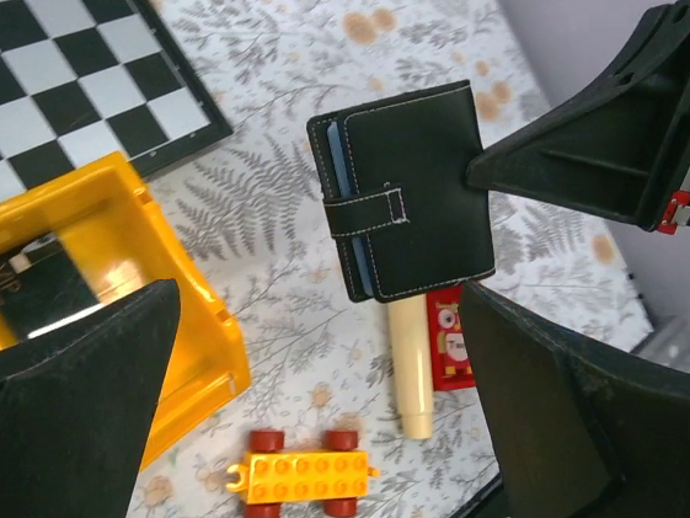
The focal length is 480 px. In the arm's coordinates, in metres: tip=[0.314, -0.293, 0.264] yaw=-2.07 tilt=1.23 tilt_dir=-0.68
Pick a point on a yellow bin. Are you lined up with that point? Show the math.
Yellow bin: at (100, 208)
Going straight down, the gripper lands at: (170, 348)
Error right in the picture ≈ -0.062 m
Error up in the picture ≈ 0.097 m
Picture right, in the arm's axes = (cos(yaw), sin(yaw)) = (cos(-2.07), sin(-2.07)) = (-0.479, -0.878)
Picture up, in the arm's axes = (-sin(yaw), cos(yaw)) = (0.878, -0.479)
Move = error right * picture right + error up * picture up = -0.062 * (-0.479, -0.878) + 0.097 * (0.878, -0.479) = (0.115, 0.008) m
Target = tip + move = (0.314, -0.293) + (0.115, 0.008) = (0.429, -0.285) m
Distance to move = sqrt(0.115^2 + 0.008^2) = 0.115 m
Lined up (within 0.02 m)? 0.115 >= 0.02, so no
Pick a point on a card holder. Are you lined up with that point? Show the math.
Card holder: at (405, 149)
Going straight down, the gripper lands at: (170, 348)
Error right in the picture ≈ 0.071 m
Error up in the picture ≈ 0.088 m
Picture right, in the arm's axes = (cos(yaw), sin(yaw)) = (cos(-2.07), sin(-2.07)) = (-0.479, -0.878)
Picture up, in the arm's axes = (-sin(yaw), cos(yaw)) = (0.878, -0.479)
Move = error right * picture right + error up * picture up = 0.071 * (-0.479, -0.878) + 0.088 * (0.878, -0.479) = (0.043, -0.104) m
Target = tip + move = (0.314, -0.293) + (0.043, -0.104) = (0.357, -0.397) m
Distance to move = sqrt(0.043^2 + (-0.104)^2) = 0.113 m
Lined up (within 0.02 m)? 0.113 >= 0.02, so no
